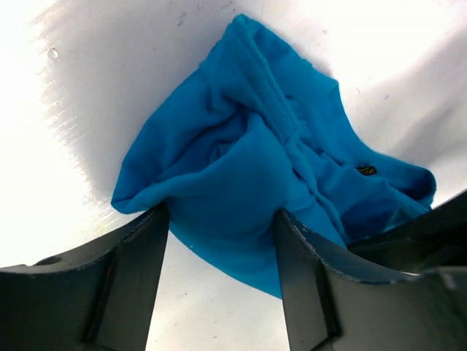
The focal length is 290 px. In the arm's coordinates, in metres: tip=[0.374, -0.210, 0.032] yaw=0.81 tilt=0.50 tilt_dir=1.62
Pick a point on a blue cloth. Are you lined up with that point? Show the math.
Blue cloth: pixel (241, 168)
Spot straight below the gripper: (221, 211)
Offset right in the picture ≈ 0.008 m
Offset up in the picture ≈ 0.028 m
Picture right, in the arm's axes = (cos(yaw), sin(yaw)) = (cos(0.81), sin(0.81)) = (0.689, 0.724)
Picture up, in the arm's axes = (-sin(yaw), cos(yaw)) = (-0.724, 0.689)
Move = offset right × picture right + offset up × picture up = 0.008 × (0.689, 0.724) + 0.028 × (-0.724, 0.689) = (-0.015, 0.025) m
Target = tip + move = (0.374, -0.210) + (-0.015, 0.025) = (0.359, -0.185) m
Distance to move = √((-0.015)² + 0.025²) = 0.029 m
Lined up (within 0.02 m)? 0.029 ≥ 0.02, so no
